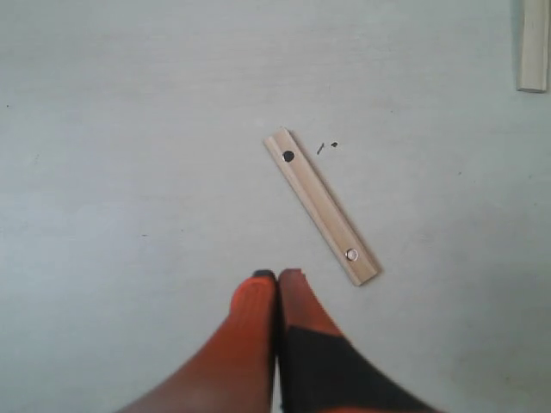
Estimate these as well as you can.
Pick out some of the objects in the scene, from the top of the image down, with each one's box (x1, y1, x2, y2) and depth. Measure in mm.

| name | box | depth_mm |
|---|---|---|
| wooden strip | [517, 0, 549, 93] | 295 |
| wooden strip | [264, 129, 378, 286] | 270 |

